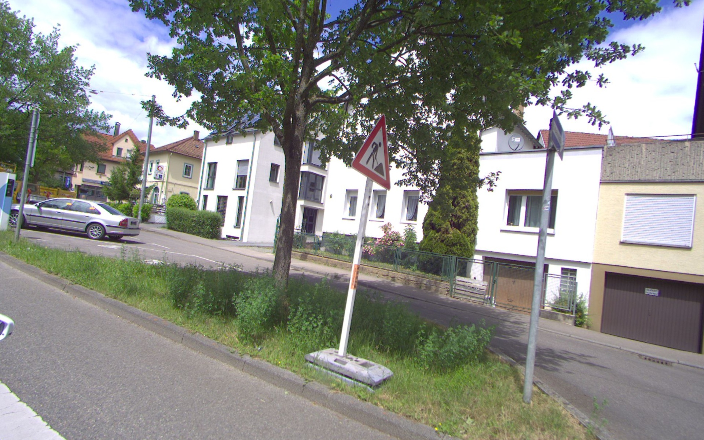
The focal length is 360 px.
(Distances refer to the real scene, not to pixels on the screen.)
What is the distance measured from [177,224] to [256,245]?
717 cm

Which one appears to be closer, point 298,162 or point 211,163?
point 298,162

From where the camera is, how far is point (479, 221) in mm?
15065

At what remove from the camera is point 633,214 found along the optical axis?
12.0 m

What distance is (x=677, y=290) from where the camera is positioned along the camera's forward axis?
11.3 m

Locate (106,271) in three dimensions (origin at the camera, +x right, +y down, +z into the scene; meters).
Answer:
(-4.82, 0.77, 7.06)

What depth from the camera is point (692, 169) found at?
1109 centimetres

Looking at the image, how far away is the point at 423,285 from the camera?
13.9 metres

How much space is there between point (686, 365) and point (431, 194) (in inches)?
250

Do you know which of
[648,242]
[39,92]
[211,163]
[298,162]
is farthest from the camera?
[211,163]

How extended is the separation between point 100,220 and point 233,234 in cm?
1408

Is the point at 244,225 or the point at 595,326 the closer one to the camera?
the point at 595,326

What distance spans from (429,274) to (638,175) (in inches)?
303

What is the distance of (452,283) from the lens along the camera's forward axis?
13.2 metres

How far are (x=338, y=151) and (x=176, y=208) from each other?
75.3 feet

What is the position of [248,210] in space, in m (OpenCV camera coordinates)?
(-7.87, -1.40, 27.16)

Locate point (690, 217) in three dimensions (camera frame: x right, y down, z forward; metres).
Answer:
(10.30, -0.36, 11.06)

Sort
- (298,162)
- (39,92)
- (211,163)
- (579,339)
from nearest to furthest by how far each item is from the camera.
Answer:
(298,162) → (579,339) → (39,92) → (211,163)

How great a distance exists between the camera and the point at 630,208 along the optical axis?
12.0m

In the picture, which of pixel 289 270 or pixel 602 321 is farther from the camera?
pixel 602 321

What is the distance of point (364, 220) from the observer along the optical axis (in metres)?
19.7

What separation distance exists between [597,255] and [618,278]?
96 cm

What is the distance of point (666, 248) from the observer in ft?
37.1
